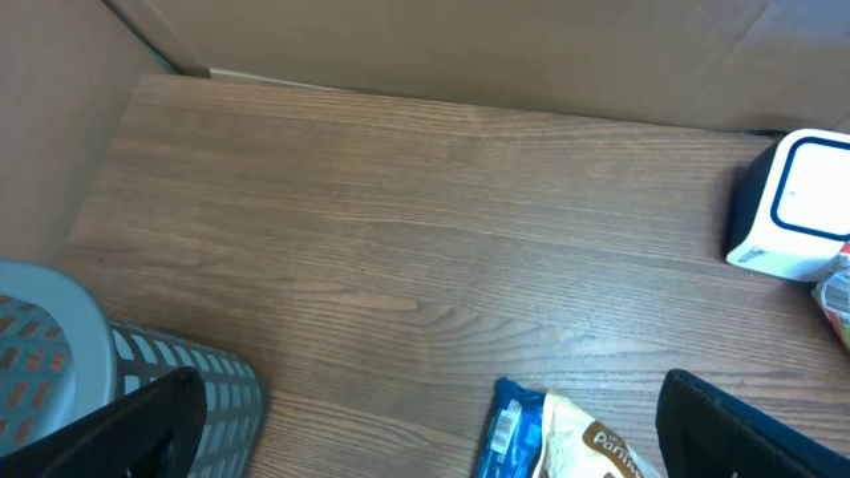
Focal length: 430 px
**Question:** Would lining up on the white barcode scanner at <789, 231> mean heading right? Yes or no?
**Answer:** Yes.

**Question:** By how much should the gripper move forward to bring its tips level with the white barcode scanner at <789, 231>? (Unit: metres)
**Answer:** 0.283 m ahead.

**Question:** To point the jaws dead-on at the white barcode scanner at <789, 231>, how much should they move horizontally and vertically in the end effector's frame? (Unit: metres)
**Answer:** You'd move 0.330 m to the right and 0.091 m down.

